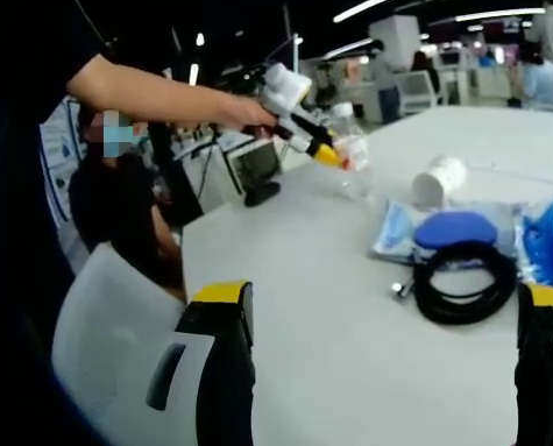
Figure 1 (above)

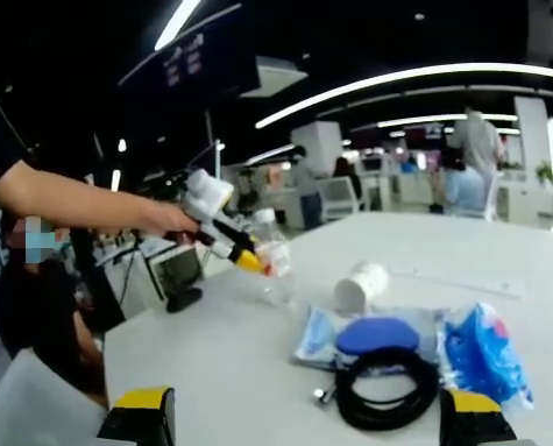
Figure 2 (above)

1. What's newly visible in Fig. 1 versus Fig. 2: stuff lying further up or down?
down
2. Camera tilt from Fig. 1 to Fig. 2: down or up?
up
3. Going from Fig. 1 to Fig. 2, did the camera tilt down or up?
up
